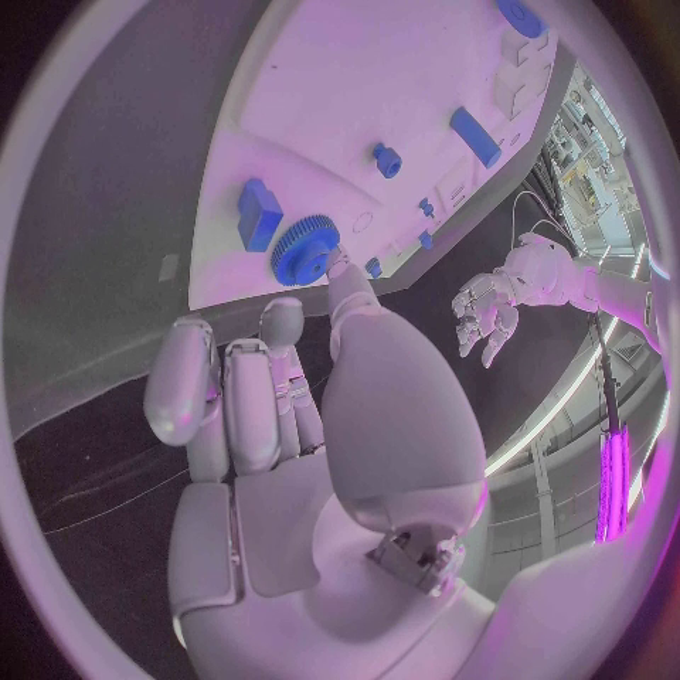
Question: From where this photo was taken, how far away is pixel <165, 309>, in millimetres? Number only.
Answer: 111

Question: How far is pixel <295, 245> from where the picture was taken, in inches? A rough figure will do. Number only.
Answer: 5

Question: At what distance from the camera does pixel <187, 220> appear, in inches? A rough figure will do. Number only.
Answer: 3

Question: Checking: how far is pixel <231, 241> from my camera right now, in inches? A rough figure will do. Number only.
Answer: 4

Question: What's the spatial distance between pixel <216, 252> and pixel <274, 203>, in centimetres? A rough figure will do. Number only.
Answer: 5

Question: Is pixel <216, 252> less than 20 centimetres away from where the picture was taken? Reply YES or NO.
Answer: YES

